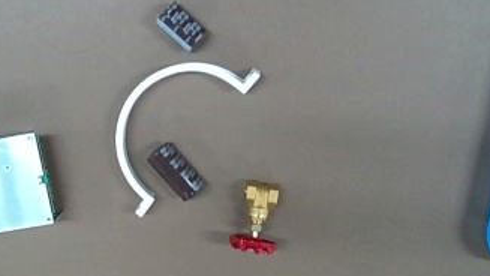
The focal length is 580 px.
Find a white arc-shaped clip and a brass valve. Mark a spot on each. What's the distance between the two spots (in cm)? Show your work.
White arc-shaped clip: pixel (243, 84), depth ≈ 60.2 cm
Brass valve: pixel (259, 194), depth ≈ 61.9 cm
Difference in the image plane ≈ 11.7 cm
Depth difference = 61.9 − 60.2 = 1.7 cm
Total distance = √(difference in the image plane² + depth difference²) = √(11.7² + 1.7²) = 11.8 cm
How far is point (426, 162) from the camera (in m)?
0.64
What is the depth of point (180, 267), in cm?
65.8
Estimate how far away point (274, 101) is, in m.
0.63
